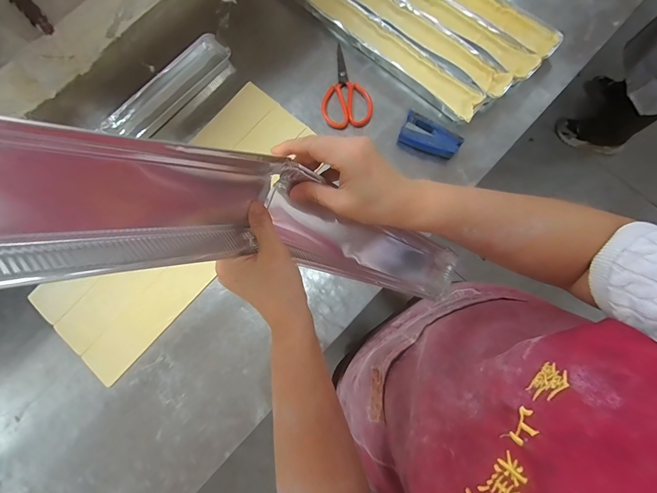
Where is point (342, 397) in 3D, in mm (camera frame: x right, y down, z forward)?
(23, 261, 562)

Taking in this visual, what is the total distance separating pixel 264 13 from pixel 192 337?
705 millimetres

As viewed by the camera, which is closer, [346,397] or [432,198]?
[432,198]

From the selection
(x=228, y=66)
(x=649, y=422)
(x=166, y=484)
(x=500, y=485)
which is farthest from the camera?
(x=228, y=66)

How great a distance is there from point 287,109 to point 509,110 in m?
0.45

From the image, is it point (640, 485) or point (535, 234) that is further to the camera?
point (535, 234)

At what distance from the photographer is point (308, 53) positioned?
2.319ft

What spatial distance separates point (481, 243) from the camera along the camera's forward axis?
32.0cm

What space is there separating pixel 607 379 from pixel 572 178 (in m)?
1.67

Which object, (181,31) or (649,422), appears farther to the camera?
(181,31)

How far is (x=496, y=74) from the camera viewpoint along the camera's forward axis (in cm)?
64.9

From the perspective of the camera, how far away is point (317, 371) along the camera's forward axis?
29.0 centimetres

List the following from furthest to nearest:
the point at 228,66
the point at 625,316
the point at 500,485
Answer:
1. the point at 228,66
2. the point at 625,316
3. the point at 500,485

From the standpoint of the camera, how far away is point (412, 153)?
645 mm

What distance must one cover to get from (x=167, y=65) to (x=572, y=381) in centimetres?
82.3

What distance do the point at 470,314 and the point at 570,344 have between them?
0.16m

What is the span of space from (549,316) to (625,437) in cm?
22.9

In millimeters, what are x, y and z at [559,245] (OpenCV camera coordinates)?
(218, -1, 308)

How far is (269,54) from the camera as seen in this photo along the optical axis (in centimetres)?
71.3

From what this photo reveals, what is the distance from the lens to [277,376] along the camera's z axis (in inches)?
11.32

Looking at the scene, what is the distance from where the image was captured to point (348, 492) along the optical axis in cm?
27.8

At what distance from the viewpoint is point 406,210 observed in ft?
0.97

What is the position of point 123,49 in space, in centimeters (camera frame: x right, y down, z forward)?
(-45.0, -43.5, 71.9)
